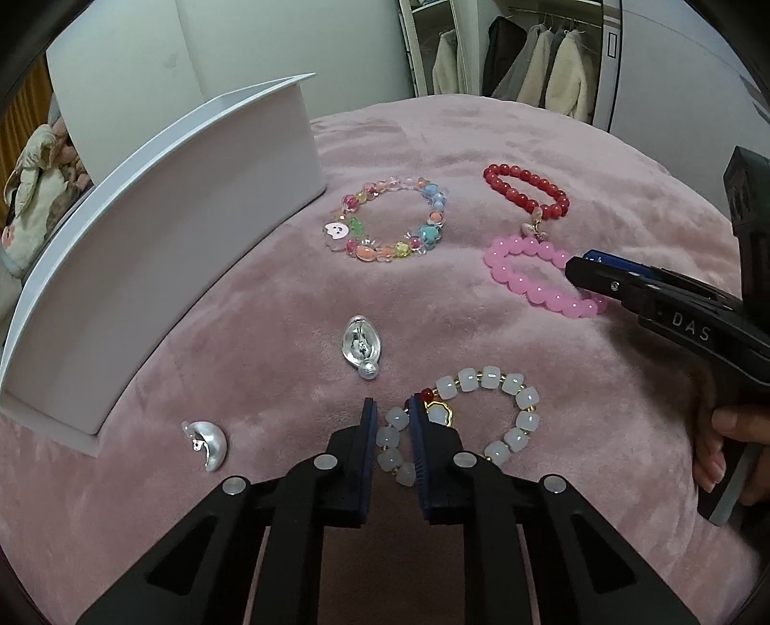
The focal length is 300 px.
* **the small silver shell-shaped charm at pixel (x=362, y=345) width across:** 1.9 cm
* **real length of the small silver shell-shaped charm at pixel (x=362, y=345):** 2.7 cm
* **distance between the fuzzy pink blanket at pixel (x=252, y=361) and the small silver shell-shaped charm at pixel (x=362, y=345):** 5.8 cm
